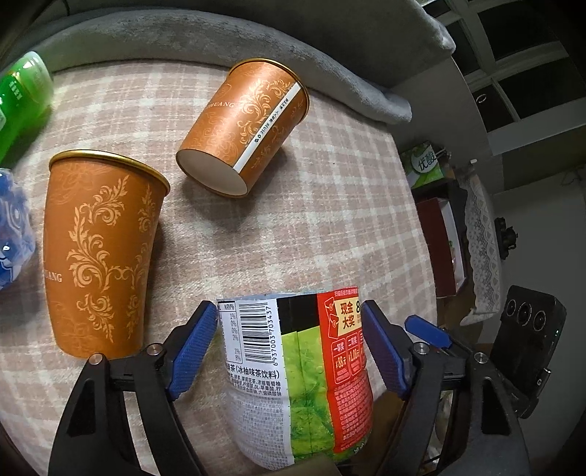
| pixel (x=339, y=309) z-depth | 93 millimetres |
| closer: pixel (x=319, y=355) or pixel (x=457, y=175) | pixel (x=319, y=355) |
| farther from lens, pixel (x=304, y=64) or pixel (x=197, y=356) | pixel (x=304, y=64) |
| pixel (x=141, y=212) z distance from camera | 81 millimetres |
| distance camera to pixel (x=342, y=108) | 266 millimetres |
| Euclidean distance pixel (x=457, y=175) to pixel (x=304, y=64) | 978 millimetres |
